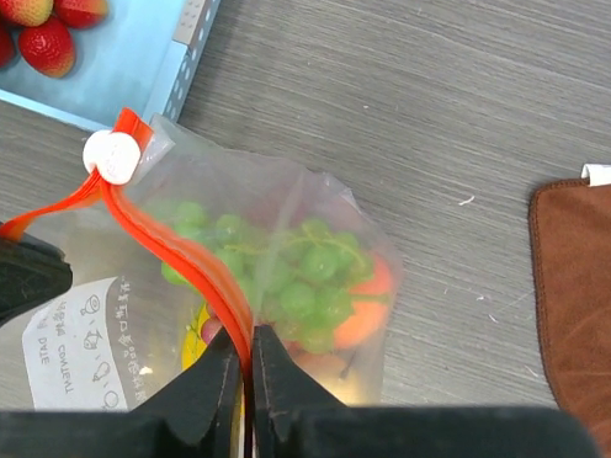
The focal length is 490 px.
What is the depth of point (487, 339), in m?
0.358
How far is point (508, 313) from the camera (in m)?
0.357
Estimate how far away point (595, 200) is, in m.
0.345
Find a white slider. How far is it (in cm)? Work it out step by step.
Position in the image: (113, 153)
Edges: (85, 142), (137, 167)
Size in the image = sqrt((137 - 85)**2 + (167 - 142)**2) = 58 px
Physical size ~ 1.7 cm
Depth = focal length * physical size / size in the image = 490 * 1.7 / 58 = 14.4 cm
